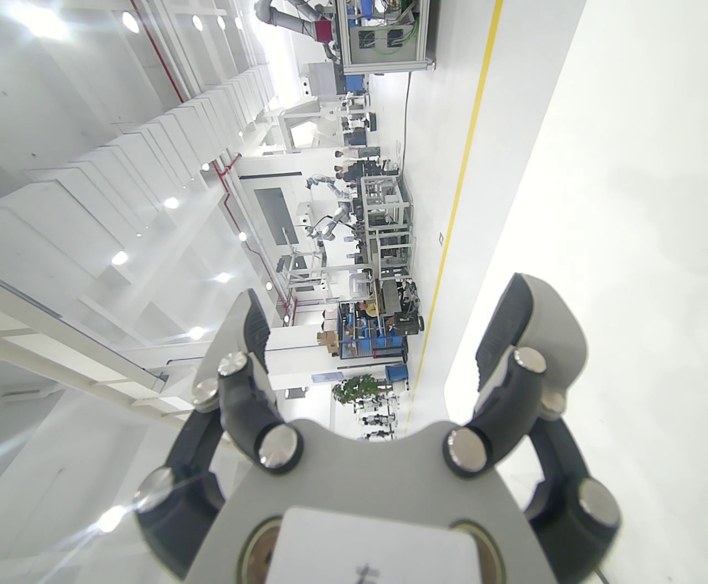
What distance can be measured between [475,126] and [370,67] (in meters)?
1.380

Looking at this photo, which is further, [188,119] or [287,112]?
[287,112]

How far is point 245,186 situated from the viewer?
21.796ft

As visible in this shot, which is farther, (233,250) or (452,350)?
(233,250)

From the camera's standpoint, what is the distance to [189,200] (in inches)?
207.16

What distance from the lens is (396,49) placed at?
238.7 cm

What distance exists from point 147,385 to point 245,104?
6.086 metres

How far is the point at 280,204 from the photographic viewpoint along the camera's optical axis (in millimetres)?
6821

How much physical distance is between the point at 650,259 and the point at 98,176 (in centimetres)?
498.7

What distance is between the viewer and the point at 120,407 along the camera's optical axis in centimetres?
432.2

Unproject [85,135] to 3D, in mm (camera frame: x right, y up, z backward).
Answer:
(-4182, 1993, -3532)

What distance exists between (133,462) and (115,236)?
3.942m

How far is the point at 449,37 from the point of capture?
2.110m

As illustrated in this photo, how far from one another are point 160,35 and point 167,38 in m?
0.093

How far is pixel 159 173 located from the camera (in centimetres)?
392.5

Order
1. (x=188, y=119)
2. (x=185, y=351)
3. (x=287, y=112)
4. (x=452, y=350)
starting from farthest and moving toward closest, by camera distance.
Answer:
1. (x=287, y=112)
2. (x=185, y=351)
3. (x=188, y=119)
4. (x=452, y=350)

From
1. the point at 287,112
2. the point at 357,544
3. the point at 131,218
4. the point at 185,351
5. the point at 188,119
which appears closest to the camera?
the point at 357,544

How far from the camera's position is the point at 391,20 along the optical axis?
2.344 metres

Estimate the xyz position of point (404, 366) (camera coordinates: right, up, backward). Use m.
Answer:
(0.684, -2.210, -5.832)

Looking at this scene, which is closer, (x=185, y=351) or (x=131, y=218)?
(x=131, y=218)

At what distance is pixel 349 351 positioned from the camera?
5.658 m

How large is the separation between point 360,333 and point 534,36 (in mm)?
5152

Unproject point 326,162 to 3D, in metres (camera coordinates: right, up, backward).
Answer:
(-1.261, 2.833, -6.300)
